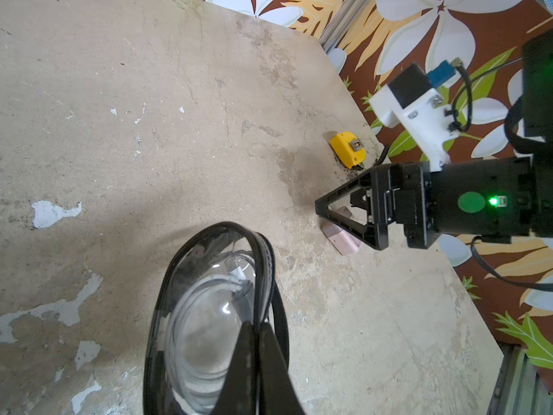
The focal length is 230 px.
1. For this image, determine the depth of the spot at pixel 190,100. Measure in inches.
Approximately 11.0 in
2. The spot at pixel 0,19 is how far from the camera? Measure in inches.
Approximately 7.5 in
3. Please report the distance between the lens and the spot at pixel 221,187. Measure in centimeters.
Approximately 25.2 cm
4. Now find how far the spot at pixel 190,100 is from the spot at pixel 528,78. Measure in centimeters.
Approximately 29.5 cm
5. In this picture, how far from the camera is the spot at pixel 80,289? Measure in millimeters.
Approximately 153 mm
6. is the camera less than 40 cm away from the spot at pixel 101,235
Yes
